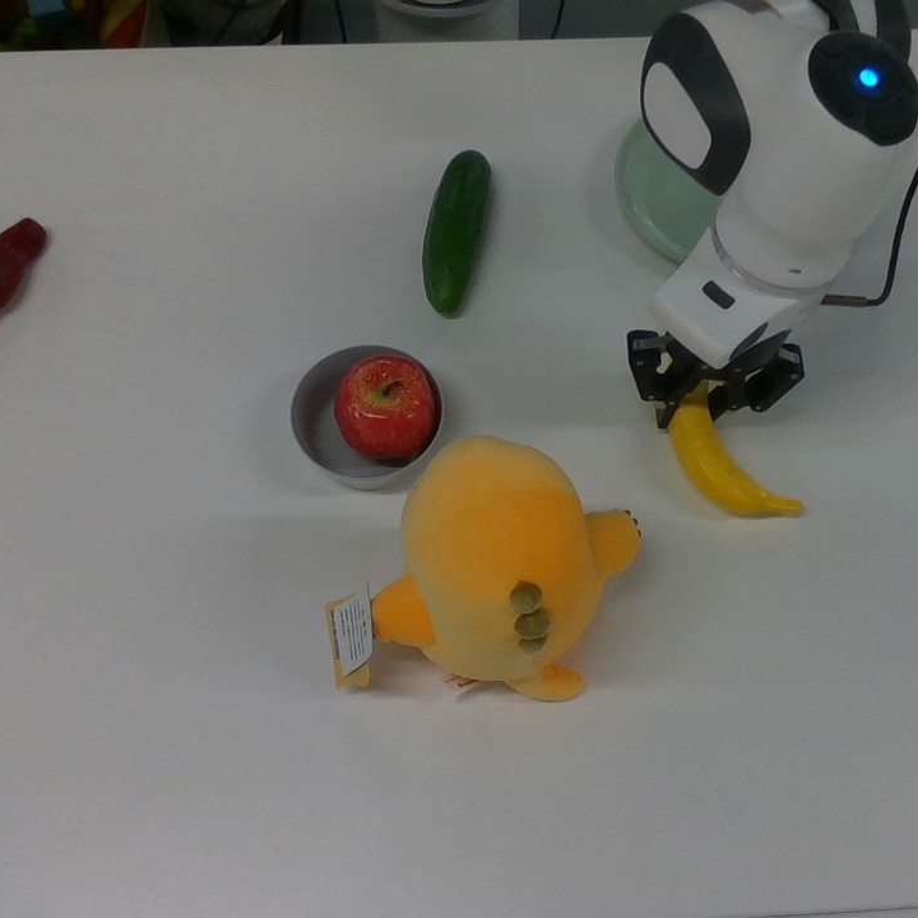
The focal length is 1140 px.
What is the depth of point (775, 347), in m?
0.783
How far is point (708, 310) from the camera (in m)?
0.711
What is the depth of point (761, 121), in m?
0.644
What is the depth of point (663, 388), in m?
0.873
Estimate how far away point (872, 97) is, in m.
0.611
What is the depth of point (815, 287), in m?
0.711
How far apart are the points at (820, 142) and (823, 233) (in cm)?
6.3
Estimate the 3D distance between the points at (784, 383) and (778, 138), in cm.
25.9
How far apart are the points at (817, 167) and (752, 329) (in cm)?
11.8
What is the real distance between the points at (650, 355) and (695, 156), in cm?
18.6
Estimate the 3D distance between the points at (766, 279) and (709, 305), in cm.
3.8
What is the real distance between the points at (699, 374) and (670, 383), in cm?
4.9
